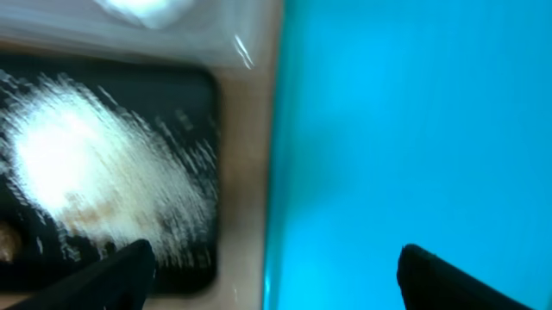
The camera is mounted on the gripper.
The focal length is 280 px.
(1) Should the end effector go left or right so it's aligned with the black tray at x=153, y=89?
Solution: left
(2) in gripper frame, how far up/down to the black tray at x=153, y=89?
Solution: 2.1 cm up
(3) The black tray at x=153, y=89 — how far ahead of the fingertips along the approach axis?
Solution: approx. 15.5 cm
